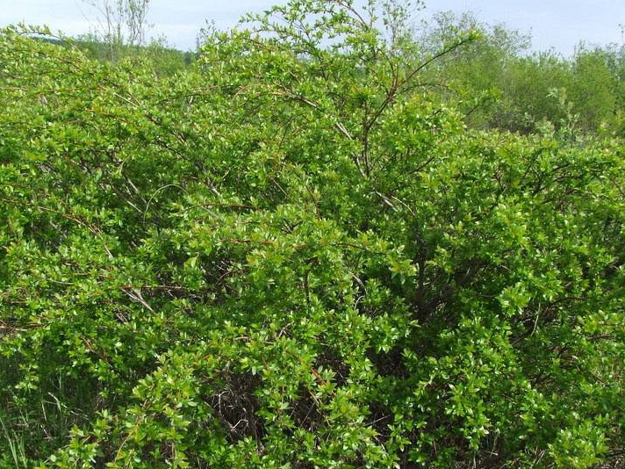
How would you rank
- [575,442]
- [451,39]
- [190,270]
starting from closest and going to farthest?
[575,442] → [190,270] → [451,39]

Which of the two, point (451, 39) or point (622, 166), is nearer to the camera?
point (622, 166)

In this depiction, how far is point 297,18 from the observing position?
147 inches

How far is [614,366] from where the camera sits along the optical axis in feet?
11.4

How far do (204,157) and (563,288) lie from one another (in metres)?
1.83

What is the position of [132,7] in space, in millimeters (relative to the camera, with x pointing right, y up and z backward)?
(-3520, 4457, -12519)

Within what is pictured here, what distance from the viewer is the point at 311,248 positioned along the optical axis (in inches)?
98.4

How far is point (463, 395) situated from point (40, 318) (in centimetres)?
178

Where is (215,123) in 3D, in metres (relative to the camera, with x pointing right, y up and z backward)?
(-0.50, 0.57, -3.27)

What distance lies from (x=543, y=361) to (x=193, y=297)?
174cm

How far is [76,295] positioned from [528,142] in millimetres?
2096

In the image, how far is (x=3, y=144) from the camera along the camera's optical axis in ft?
10.9

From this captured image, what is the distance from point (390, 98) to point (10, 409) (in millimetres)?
2880

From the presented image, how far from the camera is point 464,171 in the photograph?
111 inches

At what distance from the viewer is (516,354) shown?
2681 mm

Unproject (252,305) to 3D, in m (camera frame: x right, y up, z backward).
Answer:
(-0.27, -0.32, -2.81)

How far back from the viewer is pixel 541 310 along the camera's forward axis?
9.11ft

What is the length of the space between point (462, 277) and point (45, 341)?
7.21 ft

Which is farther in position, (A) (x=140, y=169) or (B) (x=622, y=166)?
(A) (x=140, y=169)

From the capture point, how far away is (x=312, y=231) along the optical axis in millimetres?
2491

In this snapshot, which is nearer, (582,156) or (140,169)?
(582,156)

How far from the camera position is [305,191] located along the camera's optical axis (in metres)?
2.85

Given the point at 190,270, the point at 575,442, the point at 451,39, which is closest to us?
the point at 575,442
